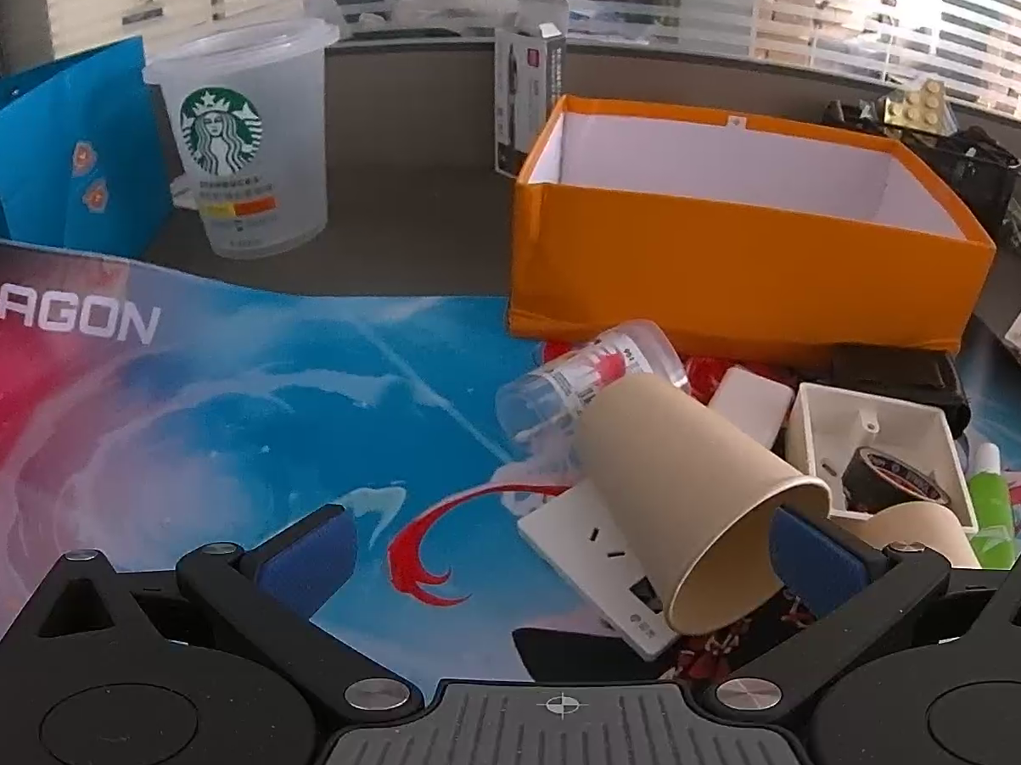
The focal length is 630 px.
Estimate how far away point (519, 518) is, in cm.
27.8
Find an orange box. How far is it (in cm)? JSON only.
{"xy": [764, 238], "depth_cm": 32.2}
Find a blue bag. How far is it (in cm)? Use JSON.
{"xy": [52, 154], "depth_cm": 32.9}
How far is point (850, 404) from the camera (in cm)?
30.5
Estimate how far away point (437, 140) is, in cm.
60.2
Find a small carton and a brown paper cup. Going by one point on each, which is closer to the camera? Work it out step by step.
Small carton: at (528, 51), depth ≈ 49.7 cm
Brown paper cup: at (692, 491), depth ≈ 20.9 cm
Comparison: 20.9 < 49.7
Closer: brown paper cup
